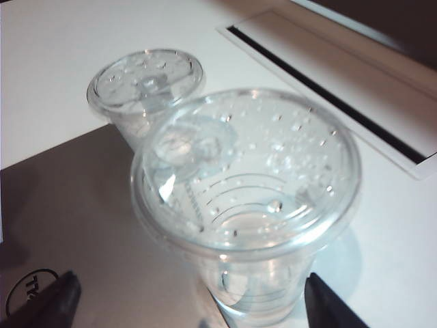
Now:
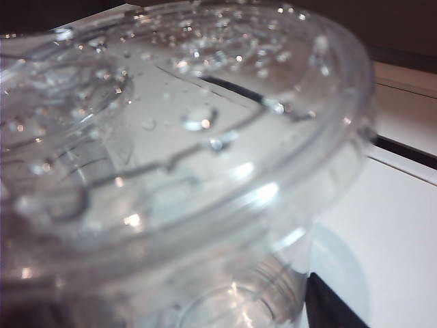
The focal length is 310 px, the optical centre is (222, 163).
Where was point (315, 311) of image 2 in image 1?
on the gripper
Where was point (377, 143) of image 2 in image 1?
[382, 136]
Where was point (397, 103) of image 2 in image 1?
[412, 104]
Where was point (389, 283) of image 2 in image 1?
[349, 234]
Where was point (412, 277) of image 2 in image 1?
[366, 234]
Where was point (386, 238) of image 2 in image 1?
[358, 207]
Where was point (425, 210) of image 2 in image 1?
[394, 193]
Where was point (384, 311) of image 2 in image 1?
[340, 249]
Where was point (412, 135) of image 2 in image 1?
[411, 134]
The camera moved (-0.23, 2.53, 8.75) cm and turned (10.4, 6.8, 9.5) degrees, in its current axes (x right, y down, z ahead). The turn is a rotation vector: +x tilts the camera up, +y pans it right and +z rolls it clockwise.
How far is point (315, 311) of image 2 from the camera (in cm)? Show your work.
Same point in image 1: it moves with the camera, so can't triangulate
Depth ≈ 8.9 cm
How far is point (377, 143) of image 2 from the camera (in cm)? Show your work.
Same point in image 1: (382, 136)
Lens distortion: small
With the camera's turn undone = (382, 136) rotated by (-10.4, -6.8, -9.5) degrees = (336, 170)
Parallax in x = 336 − 377 = -41 px
Pixels from centre = 336 − 222 = 114 px
Depth = (focal length × move right − pixels from centre × move ahead) / parallax = (310 × (-0.23) − 114 × 8.75) / (-41) = (-71.3 − 997.5) / (-41) = -1068.8 / (-41) = 26.1 cm
